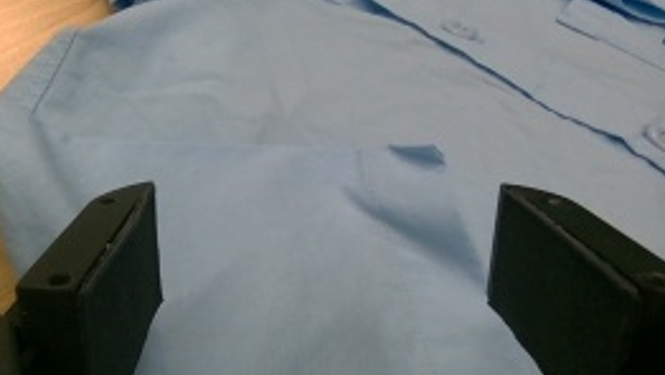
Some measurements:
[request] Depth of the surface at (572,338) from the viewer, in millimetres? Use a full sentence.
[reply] The distance from the camera to the surface at (572,338) is 80mm.
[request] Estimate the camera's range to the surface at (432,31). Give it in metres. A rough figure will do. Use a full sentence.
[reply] Measured from the camera, the surface at (432,31) is 0.21m away.
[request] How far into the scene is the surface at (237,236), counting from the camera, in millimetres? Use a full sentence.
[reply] From where the picture was taken, the surface at (237,236) is about 142mm away.
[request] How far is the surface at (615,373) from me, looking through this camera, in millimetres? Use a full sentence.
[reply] The surface at (615,373) lies at roughly 72mm from the camera.
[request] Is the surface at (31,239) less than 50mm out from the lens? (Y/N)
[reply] N.
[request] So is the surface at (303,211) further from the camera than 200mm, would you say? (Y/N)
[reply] N.
